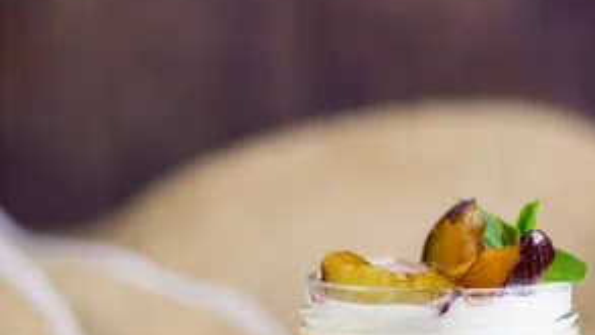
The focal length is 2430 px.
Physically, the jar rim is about 6.2 centimetres in length.
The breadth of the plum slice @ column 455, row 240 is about 1.2 centimetres.
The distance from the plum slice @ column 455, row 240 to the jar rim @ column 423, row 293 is 2.2 centimetres.
